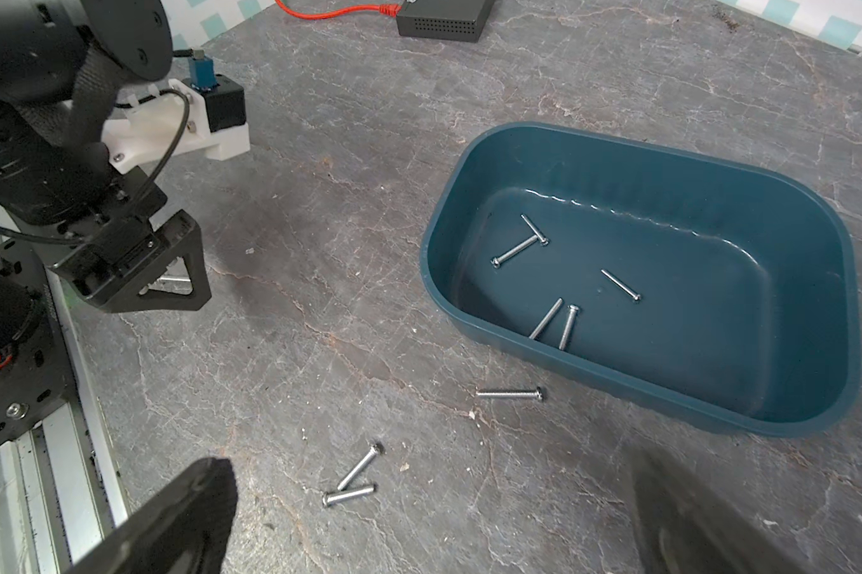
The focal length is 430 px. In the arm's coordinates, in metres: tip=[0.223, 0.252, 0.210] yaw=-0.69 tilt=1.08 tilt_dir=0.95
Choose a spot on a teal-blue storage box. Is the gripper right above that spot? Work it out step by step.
Teal-blue storage box: at (688, 404)
Going straight down, the gripper lands at: (470, 538)
Error right in the picture ≈ 0.118 m
Error up in the picture ≈ 0.052 m
Picture right, in the arm's axes = (cos(yaw), sin(yaw)) = (cos(-0.69), sin(-0.69)) = (0.771, -0.637)
Picture up, in the arm's axes = (-sin(yaw), cos(yaw)) = (0.637, 0.771)
Move = error right × picture right + error up × picture up = 0.118 × (0.771, -0.637) + 0.052 × (0.637, 0.771) = (0.124, -0.035) m
New position = tip + move = (0.223, 0.252) + (0.124, -0.035) = (0.347, 0.217) m
Distance to move = √(0.124² + (-0.035)²) = 0.129 m
Lined up (within 0.02 m)? 0.129 ≥ 0.02, so no
